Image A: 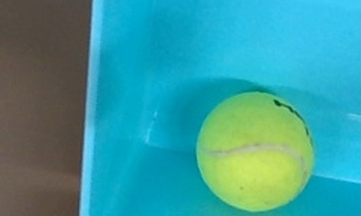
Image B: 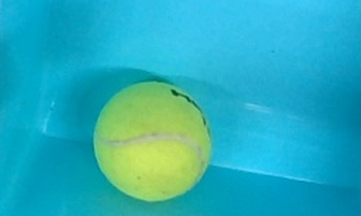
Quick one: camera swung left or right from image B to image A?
left
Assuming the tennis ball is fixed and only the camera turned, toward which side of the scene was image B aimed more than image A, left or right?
right
